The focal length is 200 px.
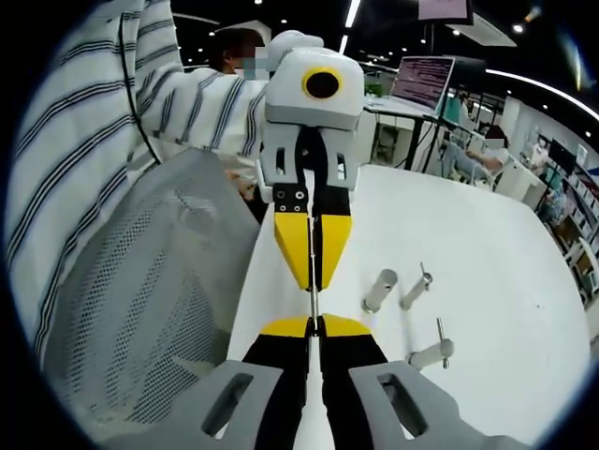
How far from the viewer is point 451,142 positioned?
1.57m

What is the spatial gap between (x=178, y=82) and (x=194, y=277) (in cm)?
24.5

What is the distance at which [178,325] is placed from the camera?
16.4 centimetres

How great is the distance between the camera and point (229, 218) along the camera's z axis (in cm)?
26.6

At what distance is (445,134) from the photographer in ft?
5.95

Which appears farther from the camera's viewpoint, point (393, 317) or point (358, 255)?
point (358, 255)

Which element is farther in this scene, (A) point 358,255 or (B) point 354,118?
(A) point 358,255

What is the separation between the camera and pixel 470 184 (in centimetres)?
147.0

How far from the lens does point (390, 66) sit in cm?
354.6

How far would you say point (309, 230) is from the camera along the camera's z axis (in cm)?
11.8

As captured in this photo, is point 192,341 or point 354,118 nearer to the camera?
point 354,118

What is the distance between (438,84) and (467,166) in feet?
4.99

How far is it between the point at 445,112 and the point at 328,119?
1874mm

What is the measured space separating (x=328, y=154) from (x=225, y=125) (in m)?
0.15

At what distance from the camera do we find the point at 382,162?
2.23 meters

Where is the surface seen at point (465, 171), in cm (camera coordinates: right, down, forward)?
(154.3, -55.6, 145.7)

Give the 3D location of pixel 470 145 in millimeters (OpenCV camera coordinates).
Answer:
(3019, -1532, 2573)

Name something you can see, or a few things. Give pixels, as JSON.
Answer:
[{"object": "grey mesh chair", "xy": [158, 271]}, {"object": "cotter pin", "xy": [314, 300]}]
